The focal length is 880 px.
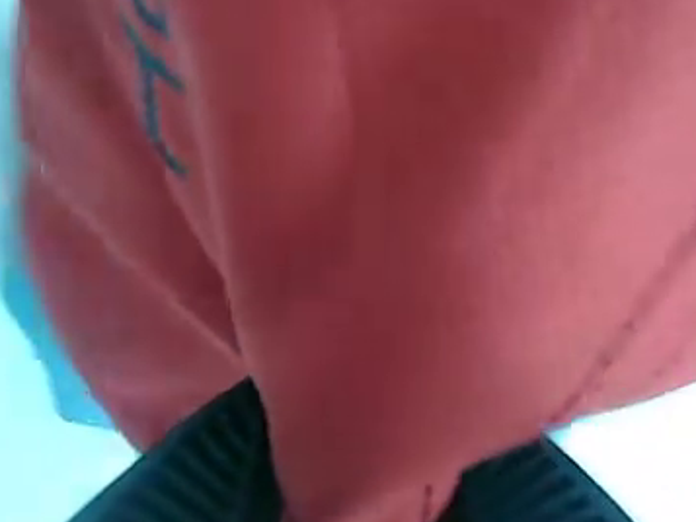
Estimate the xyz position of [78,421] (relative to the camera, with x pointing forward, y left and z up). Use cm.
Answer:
(22.3, 6.6, -4.0)

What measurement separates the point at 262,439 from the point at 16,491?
13.3 centimetres

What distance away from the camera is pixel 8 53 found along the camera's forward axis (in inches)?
8.36

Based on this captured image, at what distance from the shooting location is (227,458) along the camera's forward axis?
0.355ft

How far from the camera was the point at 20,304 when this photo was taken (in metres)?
0.22

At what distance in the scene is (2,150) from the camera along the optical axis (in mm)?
214

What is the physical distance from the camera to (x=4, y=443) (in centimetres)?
22.0

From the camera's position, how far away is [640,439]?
26.2 centimetres

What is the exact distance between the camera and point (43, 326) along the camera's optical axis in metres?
0.22

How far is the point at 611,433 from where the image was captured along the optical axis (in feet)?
0.85

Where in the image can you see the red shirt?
(445, 131)

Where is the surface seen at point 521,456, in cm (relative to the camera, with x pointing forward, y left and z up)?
(10.8, -2.2, -2.4)
